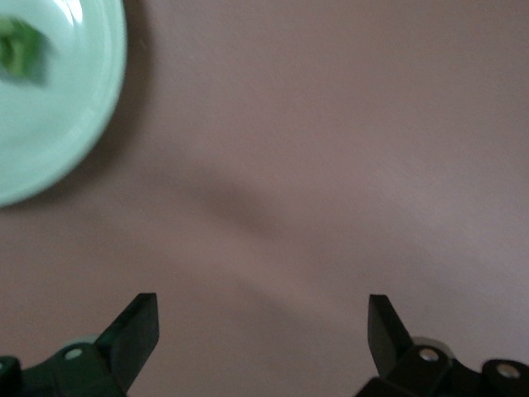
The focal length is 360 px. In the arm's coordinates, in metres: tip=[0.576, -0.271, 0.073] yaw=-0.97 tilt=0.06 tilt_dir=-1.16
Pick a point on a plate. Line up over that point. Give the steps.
Plate: at (47, 120)
Going straight down, the gripper lands at: (263, 258)
Error right in the picture ≈ -0.133 m
Error up in the picture ≈ 0.096 m
Picture right, in the arm's axes = (cos(yaw), sin(yaw)) = (cos(-0.97), sin(-0.97)) = (0.565, -0.825)
Picture up, in the arm's axes = (-sin(yaw), cos(yaw)) = (0.825, 0.565)
Move = error right × picture right + error up × picture up = -0.133 × (0.565, -0.825) + 0.096 × (0.825, 0.565) = (0.004, 0.164) m
Target = tip + move = (0.576, -0.271) + (0.004, 0.164) = (0.580, -0.107) m
Length of the move = √(0.004² + 0.164²) = 0.164 m
Lined up before moving (within 0.02 m)? 0.164 ≥ 0.02, so no
